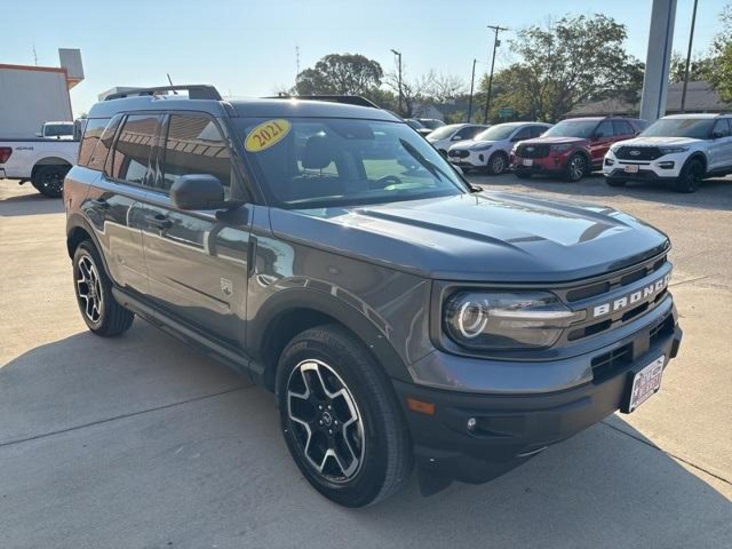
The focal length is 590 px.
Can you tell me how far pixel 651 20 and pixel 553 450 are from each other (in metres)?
20.6

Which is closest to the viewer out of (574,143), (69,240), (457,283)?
(457,283)

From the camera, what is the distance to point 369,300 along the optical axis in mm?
2346

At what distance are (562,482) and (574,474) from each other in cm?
10

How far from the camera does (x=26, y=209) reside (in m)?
13.2

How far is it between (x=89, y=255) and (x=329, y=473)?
3043 mm

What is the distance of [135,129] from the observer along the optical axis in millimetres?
4109

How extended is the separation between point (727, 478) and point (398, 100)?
65750 millimetres

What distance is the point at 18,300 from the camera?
5906 mm

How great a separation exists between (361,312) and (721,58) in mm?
34532

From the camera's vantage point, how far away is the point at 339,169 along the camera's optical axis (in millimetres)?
3348

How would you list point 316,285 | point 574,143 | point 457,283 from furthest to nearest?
1. point 574,143
2. point 316,285
3. point 457,283

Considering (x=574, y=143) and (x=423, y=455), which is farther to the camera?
(x=574, y=143)

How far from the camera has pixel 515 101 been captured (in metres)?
51.3

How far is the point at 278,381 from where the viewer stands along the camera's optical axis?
2871mm

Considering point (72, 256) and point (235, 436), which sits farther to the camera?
point (72, 256)

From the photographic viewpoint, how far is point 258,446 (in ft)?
10.6

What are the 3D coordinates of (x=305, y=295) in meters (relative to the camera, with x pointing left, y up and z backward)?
(0.26, -0.09, -2.61)

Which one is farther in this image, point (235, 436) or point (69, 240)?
point (69, 240)

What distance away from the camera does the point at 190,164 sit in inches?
137

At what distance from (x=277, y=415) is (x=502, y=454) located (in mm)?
1765

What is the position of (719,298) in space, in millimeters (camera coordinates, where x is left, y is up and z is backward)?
(-3400, -228, -5711)

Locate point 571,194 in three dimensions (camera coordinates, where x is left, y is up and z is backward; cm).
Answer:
(-483, 189, -1398)
